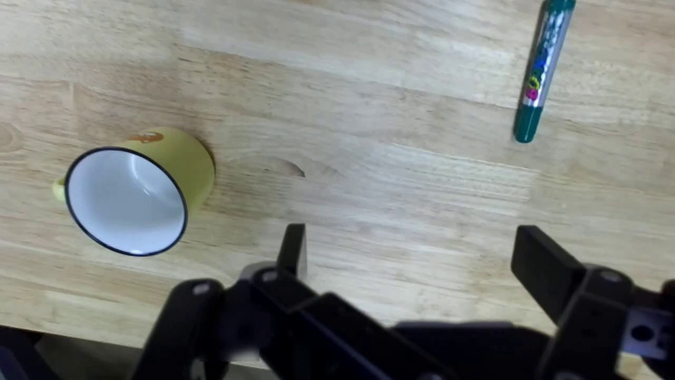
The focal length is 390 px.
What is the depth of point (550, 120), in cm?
34.6
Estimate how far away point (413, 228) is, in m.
0.400
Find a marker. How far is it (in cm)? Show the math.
Pixel: (549, 33)
Endpoints: (529, 65), (553, 72)
Apparent span = sqrt((553 - 529)^2 + (72 - 65)^2) = 25 px
Physical span: about 1.9 cm
Distance = focal length * physical span / apparent span = 390 * 1.9 / 25 = 29.6 cm
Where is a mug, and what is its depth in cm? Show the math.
Pixel: (137, 183)
Endpoints: (90, 237), (191, 135)
Apparent span = sqrt((191 - 90)^2 + (237 - 135)^2) = 144 px
Physical span: about 11.8 cm
Distance = focal length * physical span / apparent span = 390 * 11.8 / 144 = 32.0 cm
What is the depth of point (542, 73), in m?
0.315
